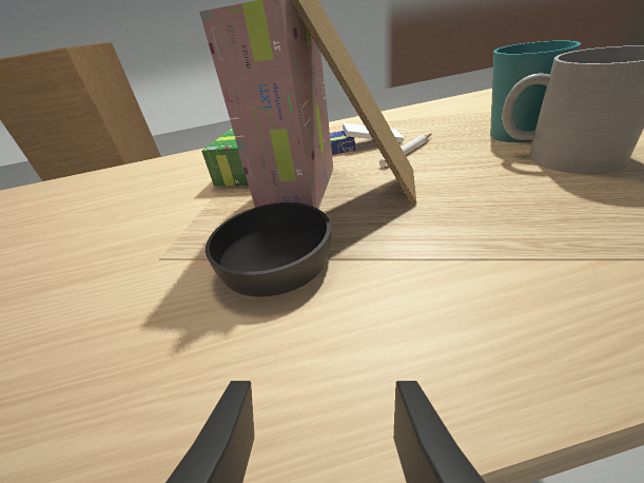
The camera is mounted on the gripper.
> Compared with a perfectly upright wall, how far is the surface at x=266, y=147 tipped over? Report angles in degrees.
0
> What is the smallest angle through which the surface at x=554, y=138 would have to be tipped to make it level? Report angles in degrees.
90
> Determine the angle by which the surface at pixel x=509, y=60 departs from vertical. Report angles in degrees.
7
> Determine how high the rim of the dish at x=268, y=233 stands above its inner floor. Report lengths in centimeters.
2.0
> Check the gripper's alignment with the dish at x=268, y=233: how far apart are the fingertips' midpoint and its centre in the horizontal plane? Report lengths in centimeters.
18.9
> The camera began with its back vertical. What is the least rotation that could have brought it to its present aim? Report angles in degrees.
34
